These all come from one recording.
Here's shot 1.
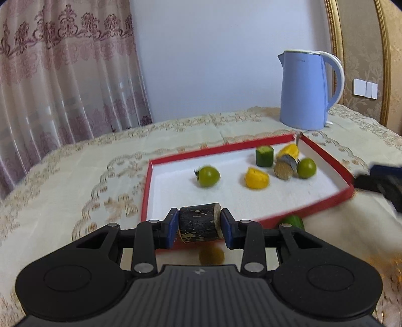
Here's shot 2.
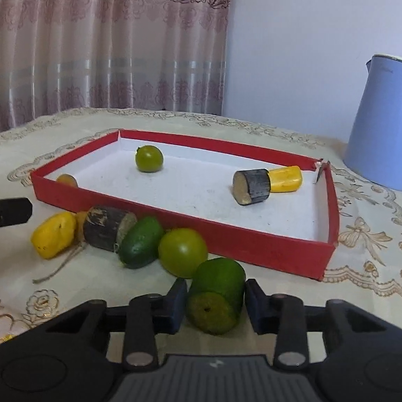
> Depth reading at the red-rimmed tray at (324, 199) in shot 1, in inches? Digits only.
7.9
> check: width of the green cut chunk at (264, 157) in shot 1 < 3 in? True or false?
True
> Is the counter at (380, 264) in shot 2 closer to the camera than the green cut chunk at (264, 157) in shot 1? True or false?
True
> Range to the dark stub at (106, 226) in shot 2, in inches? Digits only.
7.2
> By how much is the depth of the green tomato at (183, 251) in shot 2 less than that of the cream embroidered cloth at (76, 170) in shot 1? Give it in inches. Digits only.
10.0
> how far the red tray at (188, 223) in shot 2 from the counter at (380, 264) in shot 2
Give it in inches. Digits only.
7.2
